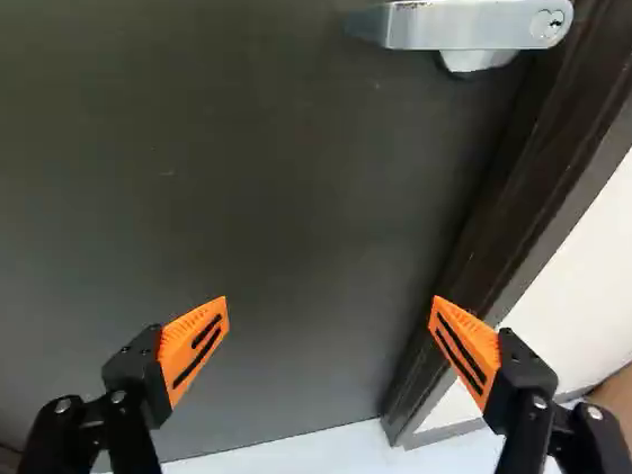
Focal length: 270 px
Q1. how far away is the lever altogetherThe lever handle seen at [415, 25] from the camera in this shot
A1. 6 in

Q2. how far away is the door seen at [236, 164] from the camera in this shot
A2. 10 in

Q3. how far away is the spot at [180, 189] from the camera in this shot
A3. 11 in

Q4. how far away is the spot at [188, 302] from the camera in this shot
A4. 14 in

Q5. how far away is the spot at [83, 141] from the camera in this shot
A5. 9 in

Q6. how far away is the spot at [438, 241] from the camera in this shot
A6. 15 in

